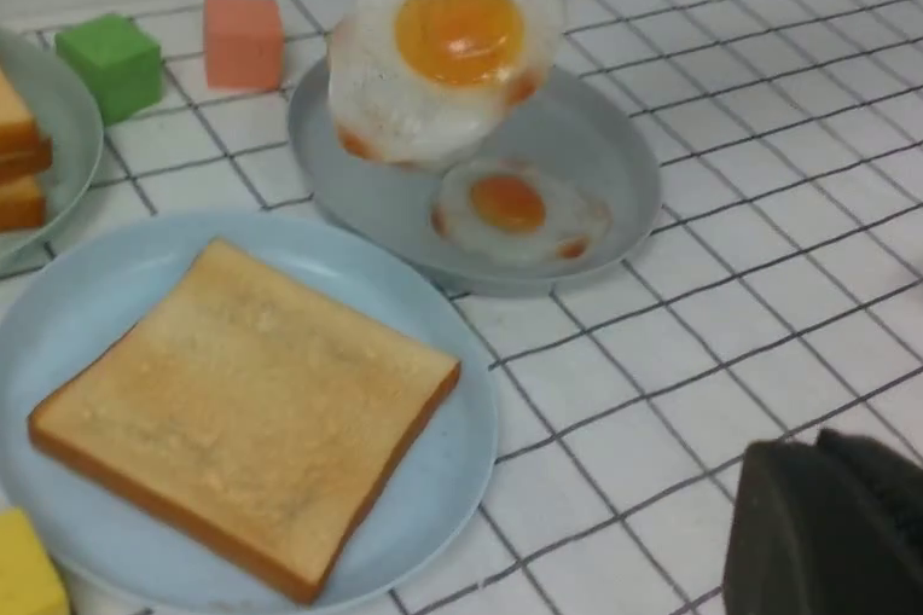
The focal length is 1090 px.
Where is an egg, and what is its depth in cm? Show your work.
Location: (443, 44)
Endpoints: (348, 15), (533, 93)
Apparent size = √((533 − 348)² + (93 − 15)²) = 201 px
Real size ≈ 6.2 cm
Depth = focal length × real size / apparent size = 1090 × 6.2 / 201 = 33.6 cm
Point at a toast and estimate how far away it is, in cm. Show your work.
Location: (244, 415)
Endpoints: (126, 332), (384, 485)
Apparent size = √((384 − 126)² + (485 − 332)²) = 300 px
Real size ≈ 11.0 cm
Depth = focal length × real size / apparent size = 1090 × 11.0 / 300 = 40.0 cm
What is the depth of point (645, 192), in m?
0.536
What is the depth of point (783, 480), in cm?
10.4
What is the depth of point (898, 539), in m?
0.095
